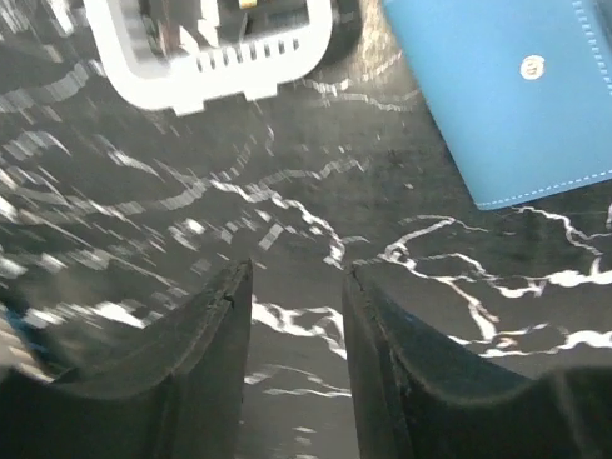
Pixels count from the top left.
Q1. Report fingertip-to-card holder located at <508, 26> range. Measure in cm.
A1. 13.2 centimetres

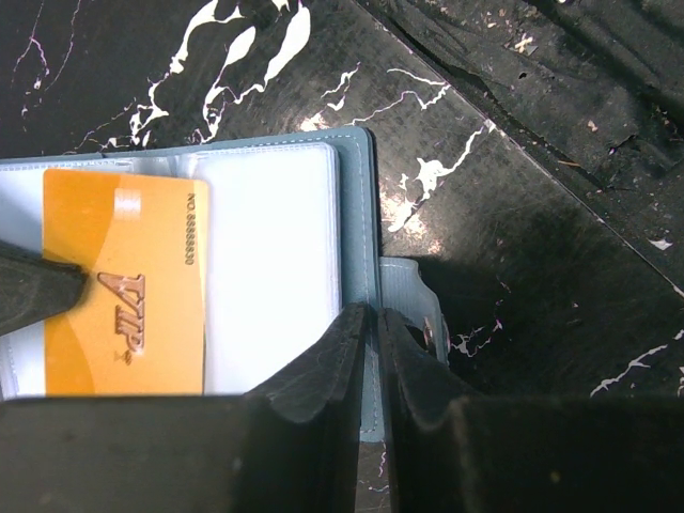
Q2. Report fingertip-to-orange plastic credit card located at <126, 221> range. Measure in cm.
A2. 9.0 centimetres

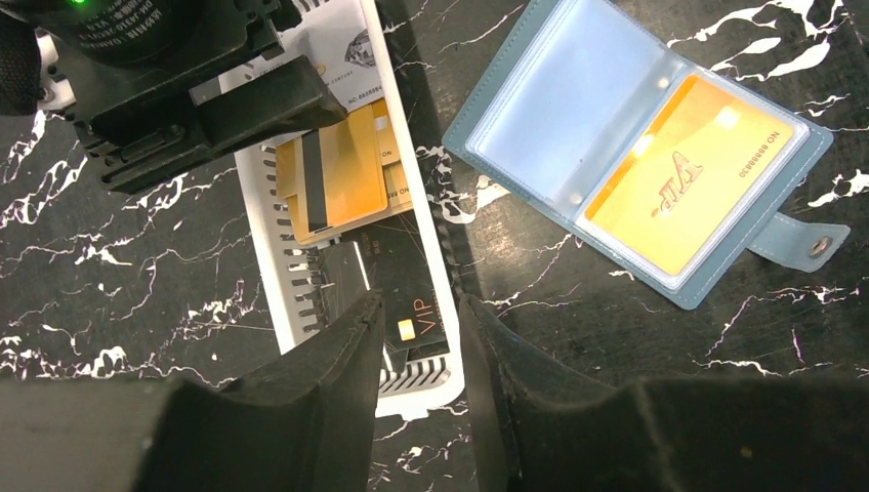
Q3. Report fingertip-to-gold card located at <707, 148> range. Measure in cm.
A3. 16.6 centimetres

